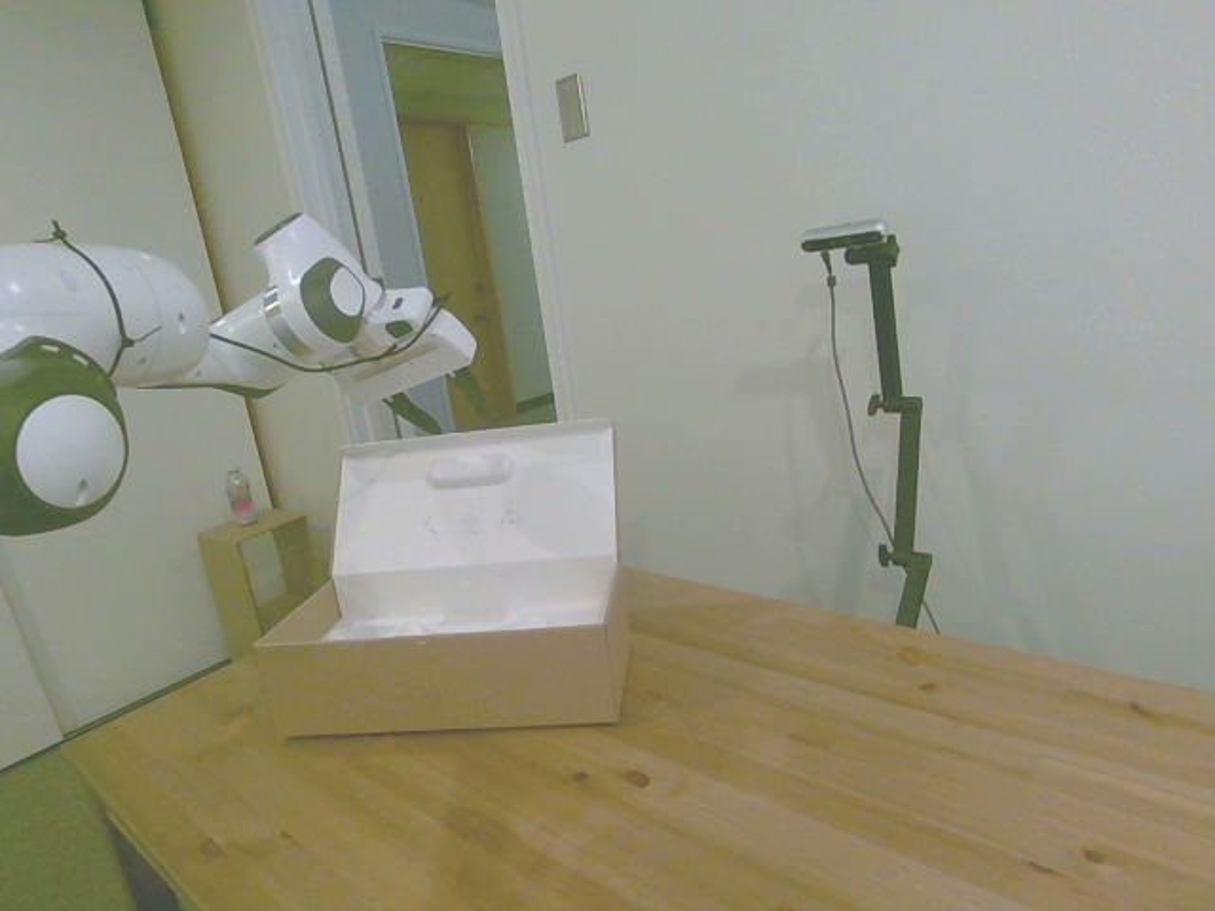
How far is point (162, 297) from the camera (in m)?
0.573
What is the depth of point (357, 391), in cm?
100.7
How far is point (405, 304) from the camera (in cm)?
90.9
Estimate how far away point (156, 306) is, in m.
0.569
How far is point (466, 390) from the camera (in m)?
0.996
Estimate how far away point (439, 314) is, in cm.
92.4
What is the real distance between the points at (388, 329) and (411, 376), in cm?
9.2
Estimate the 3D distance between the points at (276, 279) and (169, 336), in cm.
24.0
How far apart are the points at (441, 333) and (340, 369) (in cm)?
16.5
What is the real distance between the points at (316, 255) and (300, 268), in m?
0.034
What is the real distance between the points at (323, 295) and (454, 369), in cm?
21.7
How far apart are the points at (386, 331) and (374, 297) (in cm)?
4.3
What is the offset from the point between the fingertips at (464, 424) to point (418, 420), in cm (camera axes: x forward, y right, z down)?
-1.2, -6.1, -0.5
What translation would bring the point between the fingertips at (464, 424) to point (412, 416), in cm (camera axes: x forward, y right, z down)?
-1.7, -6.8, -1.0
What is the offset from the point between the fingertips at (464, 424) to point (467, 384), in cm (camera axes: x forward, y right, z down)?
-7.1, 1.9, -5.0
